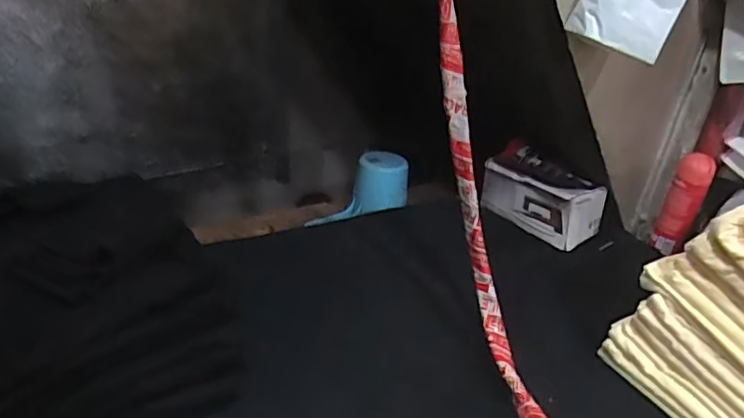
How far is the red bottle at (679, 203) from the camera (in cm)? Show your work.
Edges: (703, 153), (662, 254)
Actual size ≈ 21.6 cm
Size in the image = √((703 - 662)² + (254 - 153)²) = 109 px
Focal length ≈ 580 px
Distance from the camera = focal length · actual size / size in the image = 580 · 21.6 / 109 = 114.9 cm
